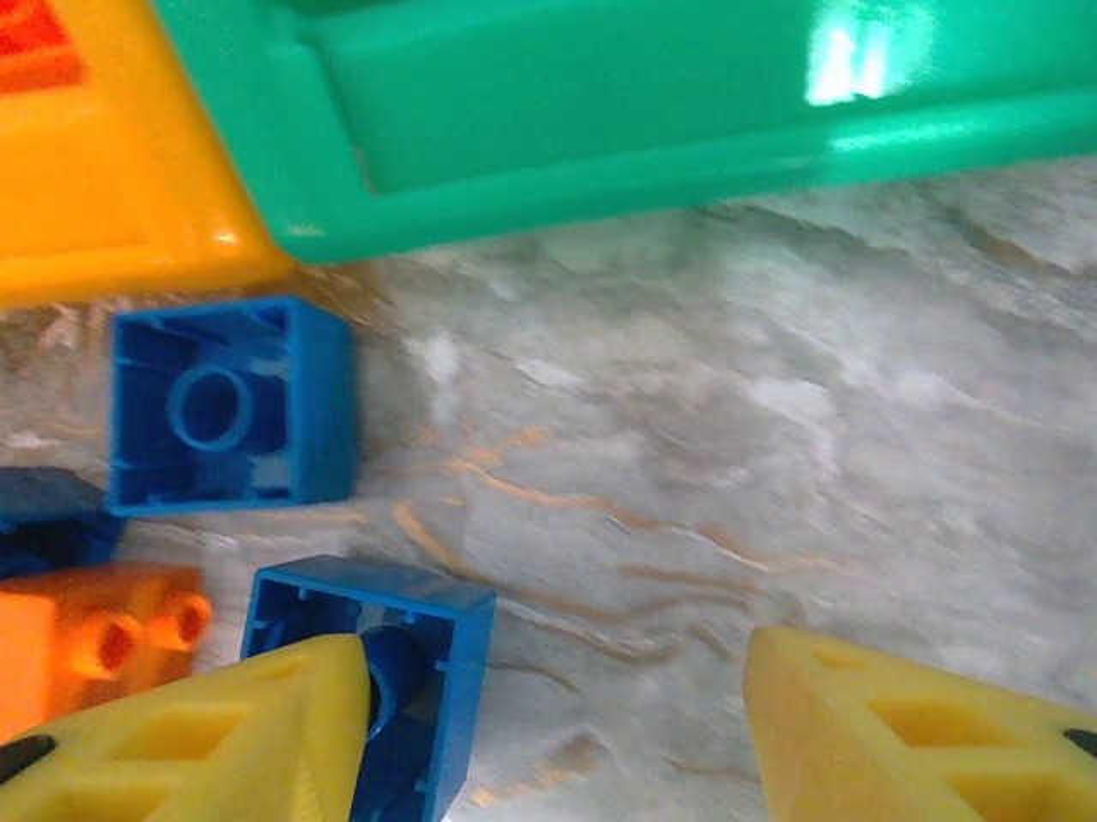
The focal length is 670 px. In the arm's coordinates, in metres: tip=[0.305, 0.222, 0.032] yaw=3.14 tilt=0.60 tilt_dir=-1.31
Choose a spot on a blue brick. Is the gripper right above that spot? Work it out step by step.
Blue brick: pixel (233, 393)
Going straight down, the gripper lands at: (577, 639)
Offset right in the image ≈ -0.051 m
Offset up in the image ≈ 0.041 m
Image right, in the arm's axes = (cos(yaw), sin(yaw)) = (cos(3.14), sin(3.14)) = (-1.000, 0.002)
Image up, in the arm's axes = (-sin(yaw), cos(yaw)) = (-0.002, -1.000)
Move = offset right × image right + offset up × image up = -0.051 × (-1.000, 0.002) + 0.041 × (-0.002, -1.000) = (0.051, -0.041) m
New position = tip + move = (0.305, 0.222) + (0.051, -0.041) = (0.356, 0.181) m
Distance to move = √(0.051² + (-0.041)²) = 0.065 m
Lined up (within 0.02 m)? 0.065 ≥ 0.02, so no
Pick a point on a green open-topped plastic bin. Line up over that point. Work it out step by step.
Green open-topped plastic bin: pixel (386, 127)
Going straight down, the gripper lands at: (577, 639)
Offset right in the image ≈ -0.014 m
Offset up in the image ≈ 0.066 m
Image right, in the arm's axes = (cos(yaw), sin(yaw)) = (cos(3.14), sin(3.14)) = (-1.000, 0.002)
Image up, in the arm's axes = (-sin(yaw), cos(yaw)) = (-0.002, -1.000)
Move = offset right × image right + offset up × image up = -0.014 × (-1.000, 0.002) + 0.066 × (-0.002, -1.000) = (0.014, -0.066) m
New position = tip + move = (0.305, 0.222) + (0.014, -0.066) = (0.319, 0.156) m
Distance to move = √(0.014² + (-0.066)²) = 0.067 m
Lined up before moving (within 0.02 m)? 0.067 ≥ 0.02, so no
